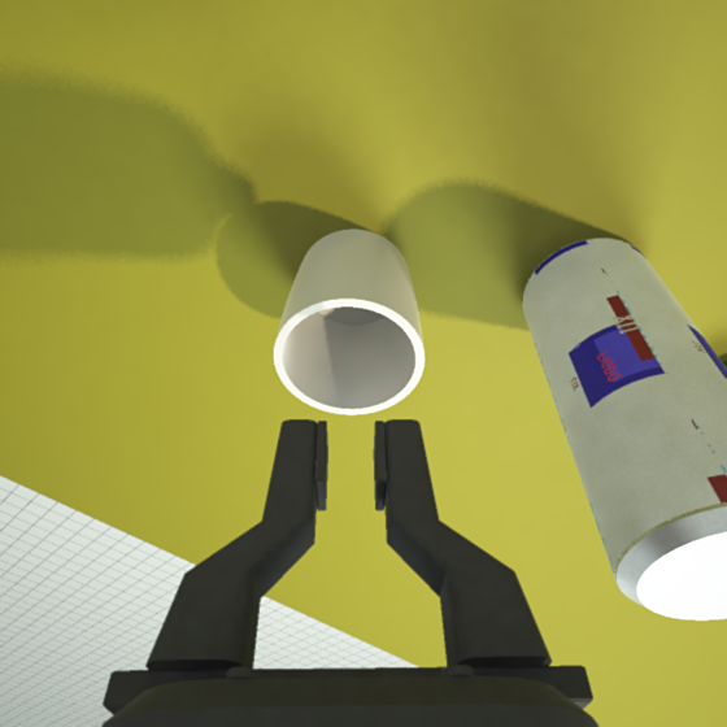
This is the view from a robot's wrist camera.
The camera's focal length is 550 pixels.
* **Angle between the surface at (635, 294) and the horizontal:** 90 deg
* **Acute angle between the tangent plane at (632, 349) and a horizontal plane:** 90 deg
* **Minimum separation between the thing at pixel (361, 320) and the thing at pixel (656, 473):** 4.6 centimetres
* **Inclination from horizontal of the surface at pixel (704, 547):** 0 deg
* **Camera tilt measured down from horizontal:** 50 deg
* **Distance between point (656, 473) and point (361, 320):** 13.9 centimetres
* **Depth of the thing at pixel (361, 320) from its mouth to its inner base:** 5.1 centimetres
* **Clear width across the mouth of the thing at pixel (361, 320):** 4.8 centimetres
